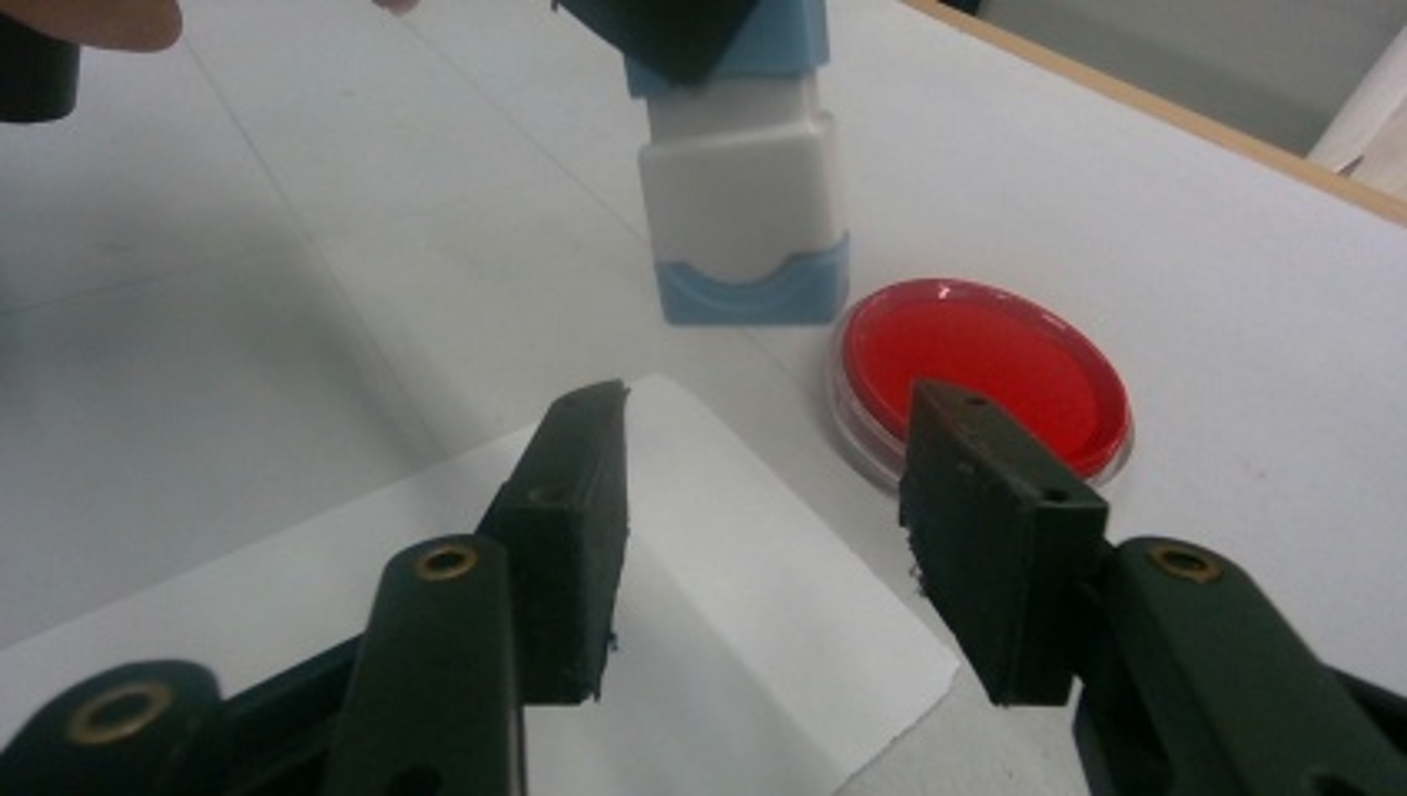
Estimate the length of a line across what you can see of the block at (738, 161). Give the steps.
True span ≈ 3.3 cm
Endpoints: (727, 48), (754, 321)
Span in the image = √((754 - 727)² + (321 - 48)²) = 274 px
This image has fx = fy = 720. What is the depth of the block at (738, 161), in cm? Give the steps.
Distance from the camera = focal length · true span / span in the image = 720 · 3.3 / 274 = 8.7 cm
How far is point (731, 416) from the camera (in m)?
0.188
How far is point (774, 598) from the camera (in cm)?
15.2
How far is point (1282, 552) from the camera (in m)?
0.176
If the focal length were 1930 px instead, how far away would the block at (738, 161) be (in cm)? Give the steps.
Distance from the camera = focal length · true span / span in the image = 1930 · 3.3 / 274 = 23.2 cm
